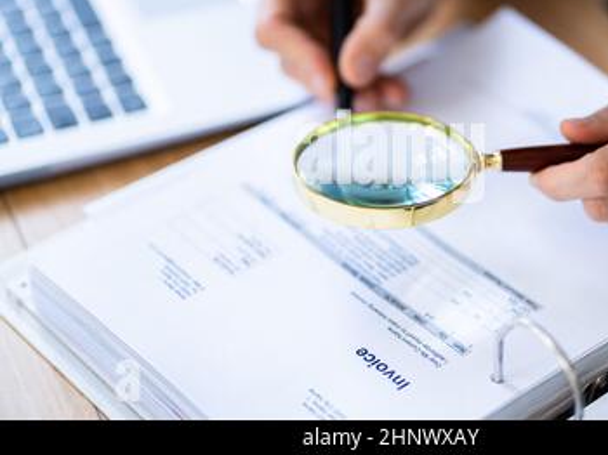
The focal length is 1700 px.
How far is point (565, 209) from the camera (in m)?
0.781
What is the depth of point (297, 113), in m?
0.839
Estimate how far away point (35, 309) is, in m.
0.741
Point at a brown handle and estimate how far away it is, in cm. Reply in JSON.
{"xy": [542, 157], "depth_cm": 72.5}
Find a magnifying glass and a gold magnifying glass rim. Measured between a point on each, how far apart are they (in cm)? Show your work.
Magnifying glass: pixel (402, 167), depth ≈ 71.2 cm
Gold magnifying glass rim: pixel (386, 212), depth ≈ 68.3 cm
Difference in the image plane ≈ 1.9 cm
Depth difference = 71.2 - 68.3 = 2.9 cm
Distance = sqrt(difference in the image plane^2 + depth difference^2) = sqrt(1.9^2 + 2.9^2) = 3.5 cm
